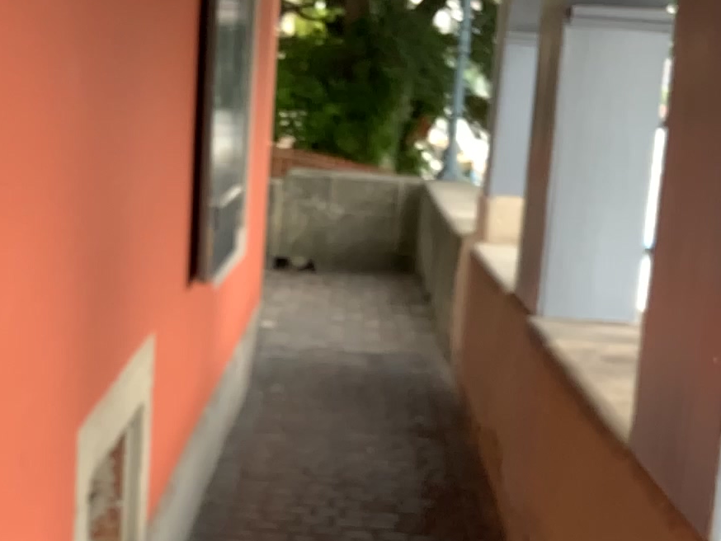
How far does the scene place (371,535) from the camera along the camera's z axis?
13.7 feet

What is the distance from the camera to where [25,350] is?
1780mm

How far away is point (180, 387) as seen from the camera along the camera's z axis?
12.0 feet

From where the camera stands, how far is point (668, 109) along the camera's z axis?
2.50 m

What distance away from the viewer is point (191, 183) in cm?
360

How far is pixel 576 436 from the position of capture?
10.7ft

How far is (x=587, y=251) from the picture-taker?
423 centimetres

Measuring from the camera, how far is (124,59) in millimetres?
2469
